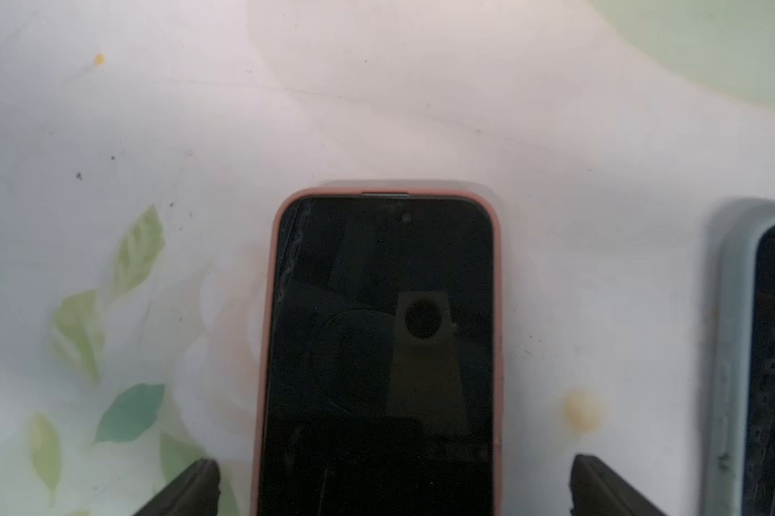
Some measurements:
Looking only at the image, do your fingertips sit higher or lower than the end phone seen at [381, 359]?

lower

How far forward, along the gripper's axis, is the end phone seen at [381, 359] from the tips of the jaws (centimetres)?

roughly 2.8 centimetres

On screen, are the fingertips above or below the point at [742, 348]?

below

